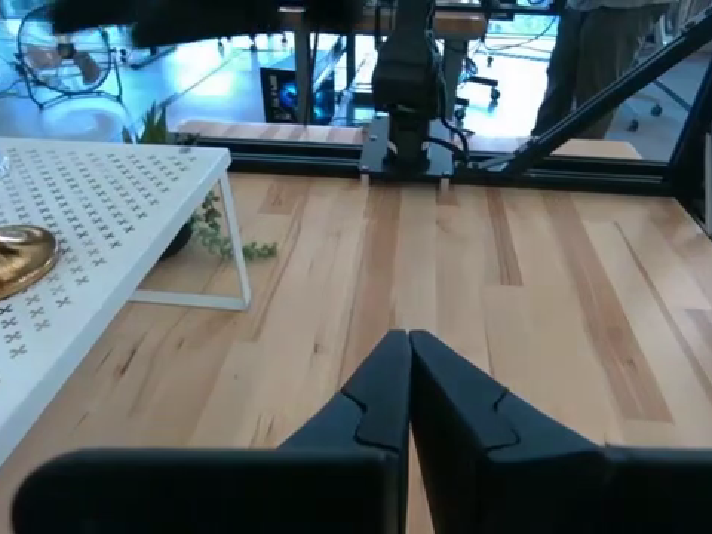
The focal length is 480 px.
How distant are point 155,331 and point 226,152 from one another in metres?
0.182

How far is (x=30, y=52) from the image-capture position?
3.560 metres

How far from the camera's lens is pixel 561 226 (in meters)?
0.578

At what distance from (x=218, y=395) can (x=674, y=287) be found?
45.5 centimetres

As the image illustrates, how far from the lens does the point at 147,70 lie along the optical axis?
382.3 centimetres

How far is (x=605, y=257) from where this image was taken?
525mm

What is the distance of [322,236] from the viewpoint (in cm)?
56.6

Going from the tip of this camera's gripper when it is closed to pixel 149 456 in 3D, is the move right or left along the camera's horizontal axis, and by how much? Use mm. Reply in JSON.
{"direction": "left", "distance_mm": 28}

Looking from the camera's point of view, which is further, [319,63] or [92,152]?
[319,63]

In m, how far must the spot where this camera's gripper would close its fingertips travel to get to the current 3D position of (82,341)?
0.176

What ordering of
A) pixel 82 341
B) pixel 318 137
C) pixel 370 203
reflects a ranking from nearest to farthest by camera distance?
pixel 82 341
pixel 370 203
pixel 318 137

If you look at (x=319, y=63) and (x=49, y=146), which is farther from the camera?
(x=319, y=63)

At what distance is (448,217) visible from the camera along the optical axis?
1.959 ft

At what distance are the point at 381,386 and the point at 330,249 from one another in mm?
470

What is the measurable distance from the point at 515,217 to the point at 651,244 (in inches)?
6.15

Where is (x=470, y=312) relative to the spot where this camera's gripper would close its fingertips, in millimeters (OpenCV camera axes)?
(97, 23, 347)

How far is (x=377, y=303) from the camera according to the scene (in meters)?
0.470

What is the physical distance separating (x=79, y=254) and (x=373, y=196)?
423 mm

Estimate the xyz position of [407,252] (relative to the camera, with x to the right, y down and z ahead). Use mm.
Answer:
(58, -16, 538)

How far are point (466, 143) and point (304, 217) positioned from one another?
26.1 cm

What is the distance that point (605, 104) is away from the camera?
0.575 m

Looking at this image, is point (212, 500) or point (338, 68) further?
point (338, 68)

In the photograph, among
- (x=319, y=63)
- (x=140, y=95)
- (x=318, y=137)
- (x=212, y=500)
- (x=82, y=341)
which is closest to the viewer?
(x=212, y=500)

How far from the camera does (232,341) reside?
1.409 feet

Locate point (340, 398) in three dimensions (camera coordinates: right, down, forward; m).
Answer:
(-0.002, 0.020, 0.072)

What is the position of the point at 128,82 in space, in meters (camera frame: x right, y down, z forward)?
(-1.704, -1.384, 3.630)

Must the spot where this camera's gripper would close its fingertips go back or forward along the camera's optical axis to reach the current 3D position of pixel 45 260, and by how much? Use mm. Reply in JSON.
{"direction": "forward", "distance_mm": 146}
